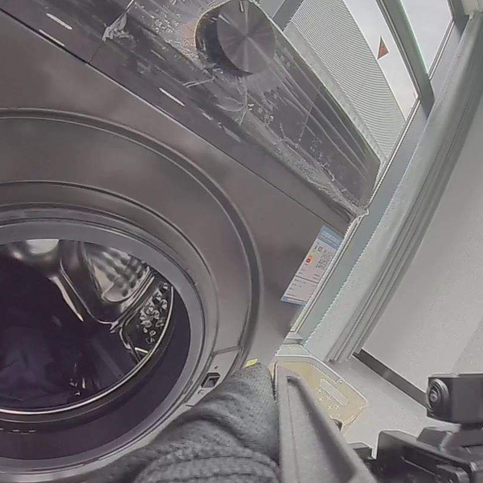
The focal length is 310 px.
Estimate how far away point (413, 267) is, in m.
2.222
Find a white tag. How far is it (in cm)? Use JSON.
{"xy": [316, 263], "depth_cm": 40.8}
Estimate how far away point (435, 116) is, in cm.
189.7
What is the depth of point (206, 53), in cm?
21.0
